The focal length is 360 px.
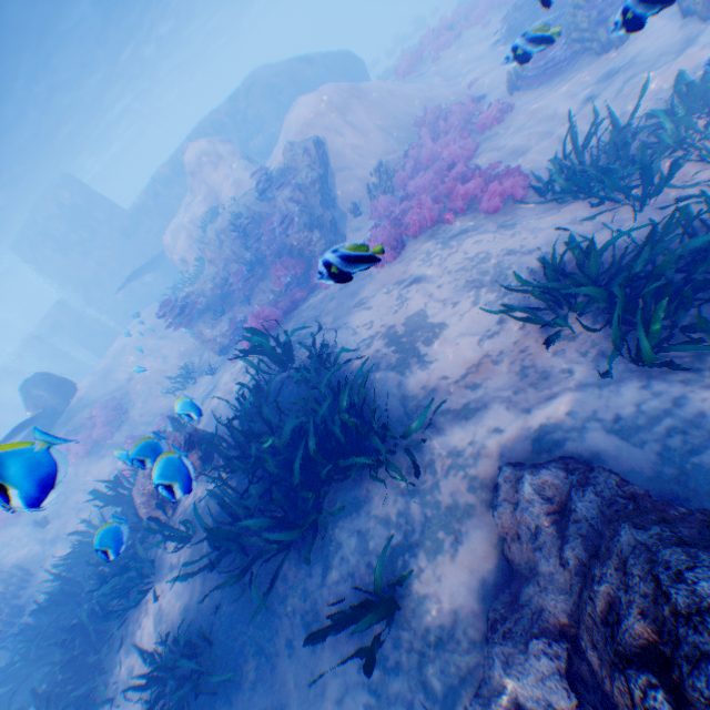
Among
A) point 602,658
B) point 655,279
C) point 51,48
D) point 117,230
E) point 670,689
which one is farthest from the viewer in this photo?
point 117,230

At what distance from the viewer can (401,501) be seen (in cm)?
503

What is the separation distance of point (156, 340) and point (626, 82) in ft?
62.1

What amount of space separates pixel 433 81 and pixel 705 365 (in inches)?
680

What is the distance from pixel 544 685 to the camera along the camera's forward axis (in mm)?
2785

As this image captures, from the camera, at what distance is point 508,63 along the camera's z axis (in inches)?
203

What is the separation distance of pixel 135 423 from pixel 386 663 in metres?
14.2

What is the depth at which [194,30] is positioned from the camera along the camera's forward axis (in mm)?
32875

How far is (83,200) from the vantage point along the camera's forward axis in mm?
26922

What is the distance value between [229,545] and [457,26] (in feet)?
83.5

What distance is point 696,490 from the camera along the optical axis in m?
3.43

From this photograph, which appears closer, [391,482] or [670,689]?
[670,689]

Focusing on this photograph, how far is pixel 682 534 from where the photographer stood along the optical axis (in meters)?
2.20

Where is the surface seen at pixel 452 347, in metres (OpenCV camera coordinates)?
(1.70, -0.13, 6.22)

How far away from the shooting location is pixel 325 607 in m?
4.89

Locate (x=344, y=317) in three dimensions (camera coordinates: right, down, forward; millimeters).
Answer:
(-251, -887, 8469)

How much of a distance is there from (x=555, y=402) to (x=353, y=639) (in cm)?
403

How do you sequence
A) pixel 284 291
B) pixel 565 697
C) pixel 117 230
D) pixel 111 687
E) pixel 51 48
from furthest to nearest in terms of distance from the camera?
pixel 117 230 > pixel 51 48 > pixel 284 291 > pixel 111 687 > pixel 565 697

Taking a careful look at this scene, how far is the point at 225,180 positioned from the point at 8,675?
63.3 feet

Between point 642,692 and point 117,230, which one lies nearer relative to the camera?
point 642,692

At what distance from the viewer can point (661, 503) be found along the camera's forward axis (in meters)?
3.22

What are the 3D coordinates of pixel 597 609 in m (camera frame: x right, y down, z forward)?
(1.69, 1.77, 2.47)

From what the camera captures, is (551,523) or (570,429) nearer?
(551,523)
